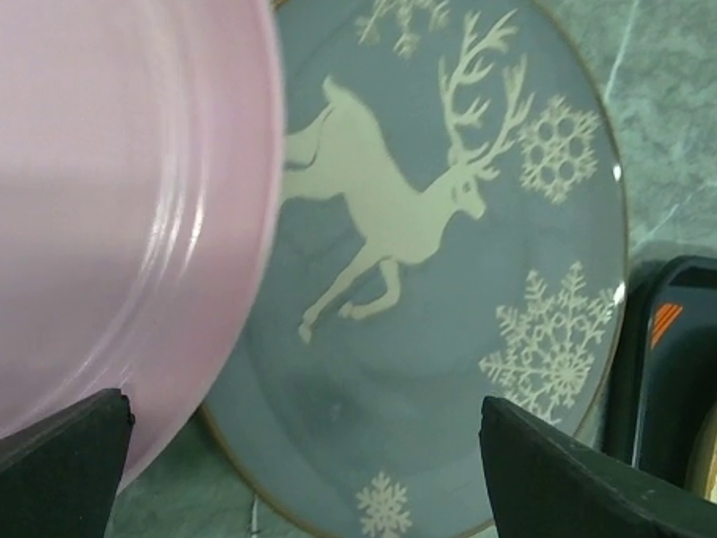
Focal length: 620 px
The gap between the jaw tips and the pink plate at pixel [55, 125] is about 8.9 centimetres.
The gap between the jaw tips and the dark grey deer plate at pixel [447, 268] is about 11.5 centimetres.
